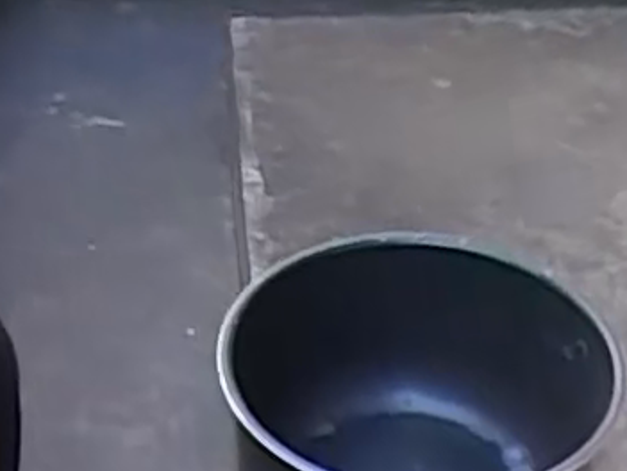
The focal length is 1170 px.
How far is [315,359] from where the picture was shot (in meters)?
0.814

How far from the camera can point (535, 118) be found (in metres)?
1.187

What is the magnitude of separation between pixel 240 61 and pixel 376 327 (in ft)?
1.646

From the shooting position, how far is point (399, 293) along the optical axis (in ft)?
2.562

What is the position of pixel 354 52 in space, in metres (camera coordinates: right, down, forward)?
(0.044, -0.198, 1.286)

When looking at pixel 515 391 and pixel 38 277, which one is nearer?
pixel 515 391

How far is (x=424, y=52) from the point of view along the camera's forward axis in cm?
130.6

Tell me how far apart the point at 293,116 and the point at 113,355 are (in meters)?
0.295

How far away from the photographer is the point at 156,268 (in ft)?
4.039

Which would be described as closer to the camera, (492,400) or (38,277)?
(492,400)

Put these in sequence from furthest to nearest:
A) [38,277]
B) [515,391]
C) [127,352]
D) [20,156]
[20,156] → [38,277] → [127,352] → [515,391]

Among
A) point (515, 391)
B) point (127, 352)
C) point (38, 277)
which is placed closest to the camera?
point (515, 391)

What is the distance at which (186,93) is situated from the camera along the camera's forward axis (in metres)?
1.425

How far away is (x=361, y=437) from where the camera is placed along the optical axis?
2.740ft

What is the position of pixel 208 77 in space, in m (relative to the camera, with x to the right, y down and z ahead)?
(-0.128, -0.191, 1.430)

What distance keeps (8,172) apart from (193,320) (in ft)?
1.245

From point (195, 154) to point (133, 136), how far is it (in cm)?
8.8

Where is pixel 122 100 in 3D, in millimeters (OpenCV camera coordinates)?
(-232, -163, 1427)

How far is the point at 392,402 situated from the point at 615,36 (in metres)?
0.727

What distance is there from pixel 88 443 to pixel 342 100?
1.357 ft

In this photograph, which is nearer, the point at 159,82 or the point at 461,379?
the point at 461,379

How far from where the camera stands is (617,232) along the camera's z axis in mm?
1038

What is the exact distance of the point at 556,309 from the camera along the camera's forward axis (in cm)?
75.3
